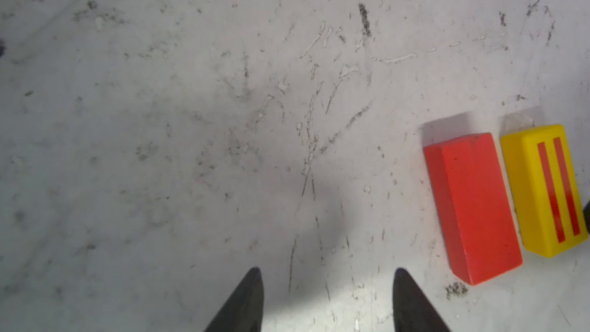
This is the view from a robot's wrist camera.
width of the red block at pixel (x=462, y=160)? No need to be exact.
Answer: Approximately 3 cm
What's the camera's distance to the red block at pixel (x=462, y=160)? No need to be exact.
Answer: Approximately 12 cm
